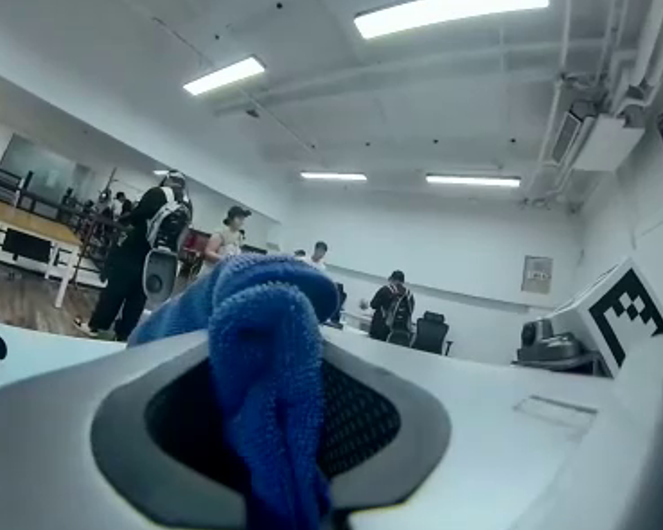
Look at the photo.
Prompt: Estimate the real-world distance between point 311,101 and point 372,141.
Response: 1.21 m

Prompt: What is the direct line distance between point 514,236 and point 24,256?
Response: 7.33 m

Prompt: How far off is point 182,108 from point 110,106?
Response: 1.19 m

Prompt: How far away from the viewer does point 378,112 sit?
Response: 3.30 m

